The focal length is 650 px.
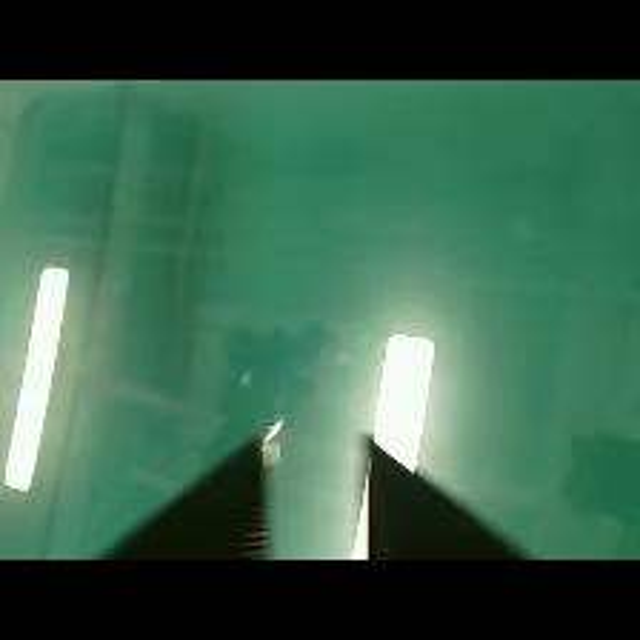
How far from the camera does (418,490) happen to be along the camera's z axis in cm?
13.2

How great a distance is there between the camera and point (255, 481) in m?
0.142

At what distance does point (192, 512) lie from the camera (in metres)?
0.121

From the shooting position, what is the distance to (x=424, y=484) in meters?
0.132

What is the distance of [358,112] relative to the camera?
1.342 feet

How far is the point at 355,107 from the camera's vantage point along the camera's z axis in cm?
41.0

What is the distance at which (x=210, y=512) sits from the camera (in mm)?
121

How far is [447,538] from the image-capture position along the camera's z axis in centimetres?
11.0
